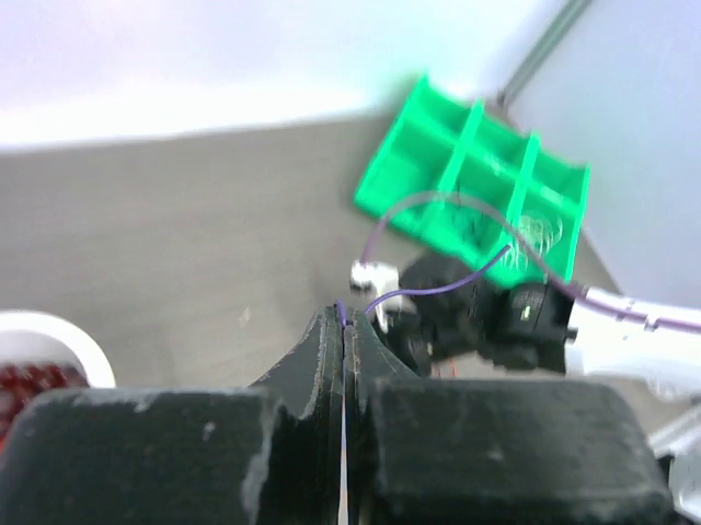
Query: How much distance separates the camera from pixel (162,324)?
1. 254 mm 2. 549 mm 3. 117 mm
Result: 2.
Query: Distance from camera: which is greater, pixel (215,311) or pixel (558,264)?
1. pixel (558,264) 2. pixel (215,311)
Result: 1.
Query: What's the camera depth reading for pixel (215,307)?
1. 1550 mm 2. 577 mm 3. 946 mm
Result: 2.
Query: As seen in the photo, which lies farther from the camera: pixel (574,118) or pixel (326,60)?
1. pixel (326,60) 2. pixel (574,118)
Result: 2.
Query: I'm wondering how far pixel (162,324) is from pixel (326,60).
1. 493 mm 2. 228 mm
Result: 1.
Query: Pixel (451,346) — depth?
1. 210 mm 2. 448 mm
Result: 2.
Query: Pixel (451,346) and pixel (215,311): distance?
1. 2997 mm 2. 315 mm 3. 1414 mm 4. 667 mm
Result: 2.
Query: Could you tell me how far apart pixel (574,118) and pixel (215,307) really are?
1. 2150 mm 2. 776 mm 3. 1292 mm
Result: 2.
